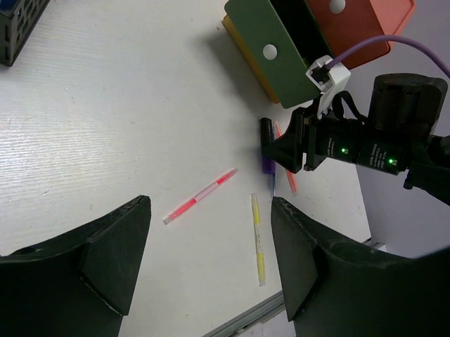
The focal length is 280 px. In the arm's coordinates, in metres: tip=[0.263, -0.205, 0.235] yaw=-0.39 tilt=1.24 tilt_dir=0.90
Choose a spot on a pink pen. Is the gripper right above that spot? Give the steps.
Pink pen: pixel (181, 210)
Where the gripper would land: (94, 223)
Error right in the picture: about 0.113 m
Error up in the picture: about 0.024 m
Picture right, in the arm's axes = (cos(yaw), sin(yaw)) = (cos(-0.39), sin(-0.39)) = (0.925, -0.380)
Picture up, in the arm's axes = (-sin(yaw), cos(yaw)) = (0.380, 0.925)
Move = error right * picture right + error up * picture up = 0.113 * (0.925, -0.380) + 0.024 * (0.380, 0.925) = (0.114, -0.021) m
Target = tip + move = (0.263, -0.205) + (0.114, -0.021) = (0.377, -0.226) m
Distance to move = sqrt(0.114^2 + (-0.021)^2) = 0.116 m
Lined up (within 0.02 m)? 0.116 >= 0.02, so no
